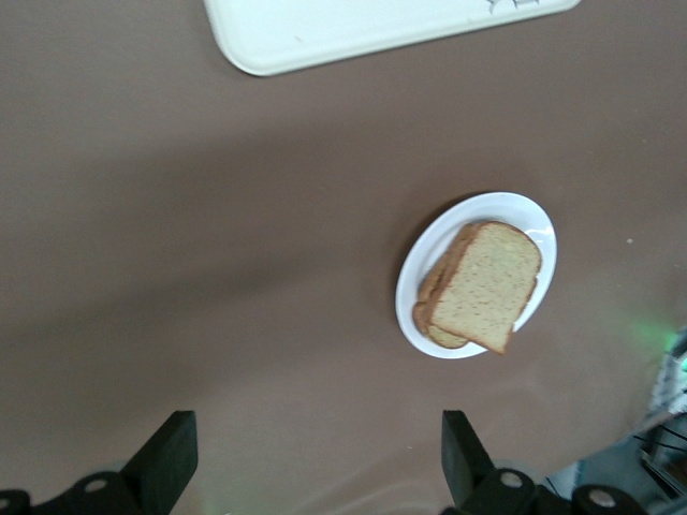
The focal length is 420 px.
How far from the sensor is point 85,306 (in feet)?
1.261

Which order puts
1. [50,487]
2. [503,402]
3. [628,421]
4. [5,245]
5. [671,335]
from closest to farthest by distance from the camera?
[5,245]
[50,487]
[503,402]
[671,335]
[628,421]

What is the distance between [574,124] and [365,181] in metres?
0.272

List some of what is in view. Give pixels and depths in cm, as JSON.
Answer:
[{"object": "plate", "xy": [419, 282], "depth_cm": 48.8}]

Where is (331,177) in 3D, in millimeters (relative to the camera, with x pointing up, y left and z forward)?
(85, 16, 417)

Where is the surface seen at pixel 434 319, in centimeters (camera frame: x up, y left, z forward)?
(-6.4, -9.8, 46.8)

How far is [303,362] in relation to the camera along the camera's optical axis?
492 mm

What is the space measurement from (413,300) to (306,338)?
5.25 inches

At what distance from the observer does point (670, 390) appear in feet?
2.738

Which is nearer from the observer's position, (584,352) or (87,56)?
(87,56)

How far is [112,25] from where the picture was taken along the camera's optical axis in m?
0.313

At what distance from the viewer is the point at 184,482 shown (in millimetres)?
140

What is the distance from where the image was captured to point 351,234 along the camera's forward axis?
17.68 inches

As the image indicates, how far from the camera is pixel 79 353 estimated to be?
39.9 centimetres

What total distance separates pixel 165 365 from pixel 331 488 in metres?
0.318

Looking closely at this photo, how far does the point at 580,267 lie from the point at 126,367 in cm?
59.6

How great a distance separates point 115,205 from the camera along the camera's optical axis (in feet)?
1.185

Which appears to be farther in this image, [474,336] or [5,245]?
[474,336]
